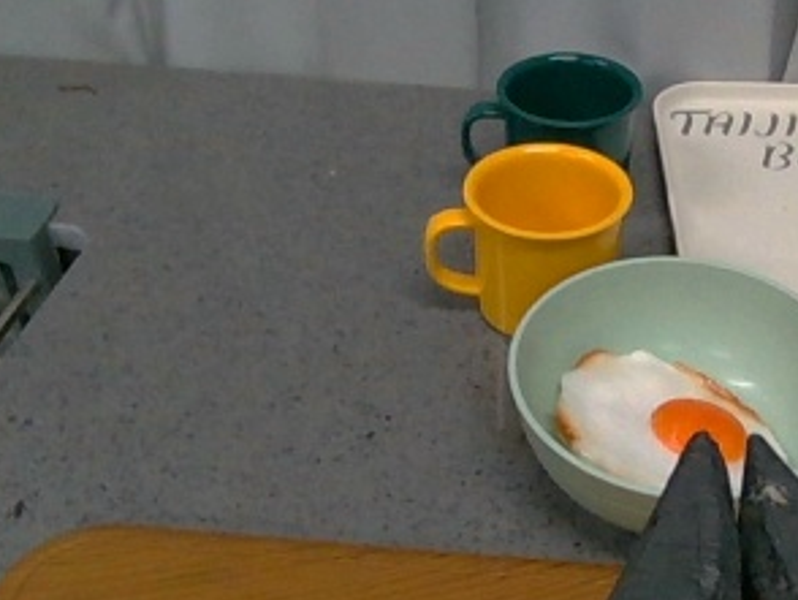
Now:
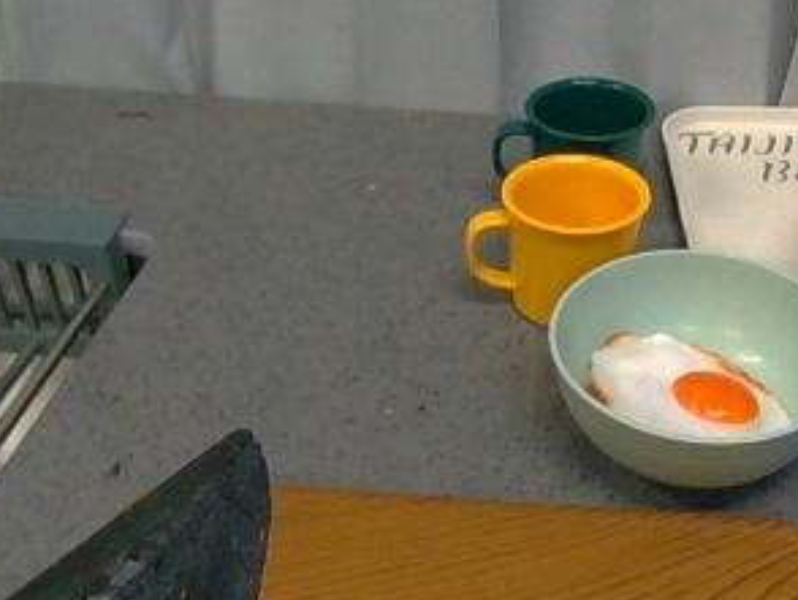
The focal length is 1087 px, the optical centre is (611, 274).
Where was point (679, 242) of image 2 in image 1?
[667, 241]
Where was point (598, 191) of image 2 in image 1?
[573, 188]
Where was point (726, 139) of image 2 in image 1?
[723, 119]
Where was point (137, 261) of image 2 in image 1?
[68, 256]
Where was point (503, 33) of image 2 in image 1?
[479, 1]
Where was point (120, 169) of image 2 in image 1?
[57, 151]
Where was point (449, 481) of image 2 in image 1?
[394, 527]
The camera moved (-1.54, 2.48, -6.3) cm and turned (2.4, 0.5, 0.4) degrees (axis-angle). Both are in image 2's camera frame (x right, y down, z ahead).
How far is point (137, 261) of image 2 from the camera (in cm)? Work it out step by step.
Match in image 1: (68, 256)
Lens distortion: small
Without the rotation = (68, 256) rotated by (-2.4, -0.5, -0.4) degrees = (56, 305)
Parallax in x = 56 − 137 = -81 px
Pixels from centre = 56 − 611 = -555 px
Depth = (focal length × move right − pixels from centre × move ahead) / parallax = (1087 × (-1.54) − (-555) × (-6.3)) / (-81) = (-1673.98 − 3496.5) / (-81) = -5170.48 / (-81) = 63.8 cm
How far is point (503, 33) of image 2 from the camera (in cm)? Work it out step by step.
Match in image 1: (479, 1)
Lens distortion: small
Without the rotation = (479, 1) rotated by (-2.4, -0.5, -0.4) degrees = (469, 50)
Parallax in x = 469 − 503 = -34 px
Pixels from centre = 469 − 611 = -142 px
Depth = (focal length × move right − pixels from centre × move ahead) / parallax = (1087 × (-1.54) − (-142) × (-6.3)) / (-34) = (-1673.98 − 894.6) / (-34) = -2568.58 / (-34) = 75.5 cm
